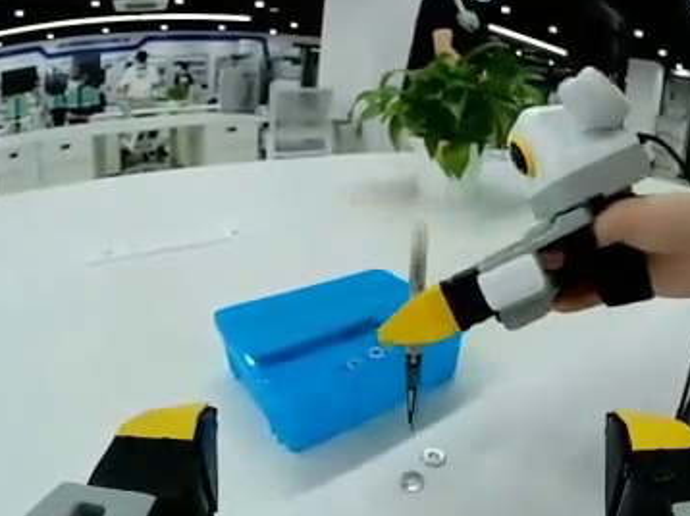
Report the point-to-point distance between the blue container at pixel x=297, y=351 and the spot at pixel x=336, y=24. Use inches. No need to be exact. Spell it out. one hundred forty-seven inches
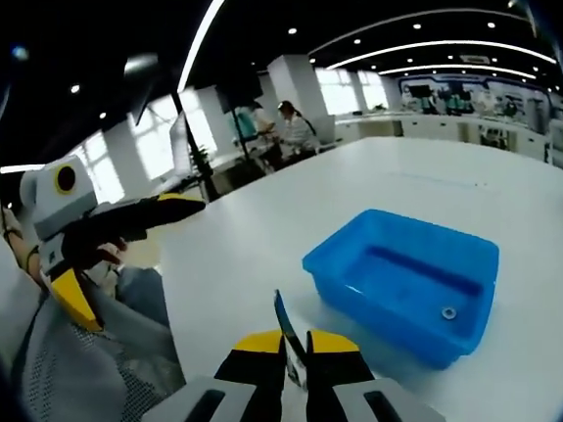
Report the point-to-point distance between the spot at pixel x=182, y=84 and the container at pixel x=404, y=284. Use inches. No need to be exact. Spell it out. one hundred seventy inches
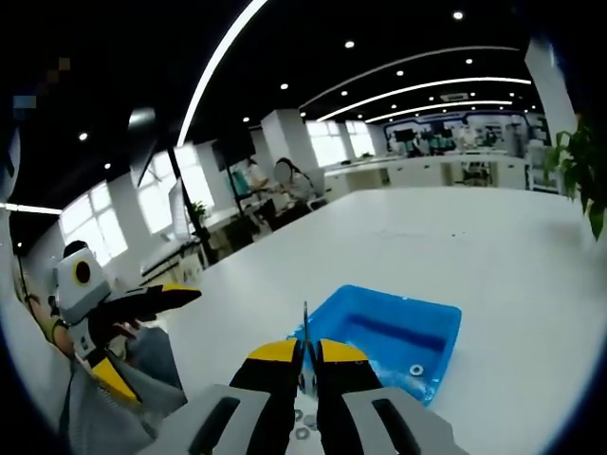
Report the point-to-point distance between the spot at pixel x=360, y=127 and the single washer at pixel x=415, y=371. Use inches. No need to be exact. Spell it out. two hundred fifty-three inches
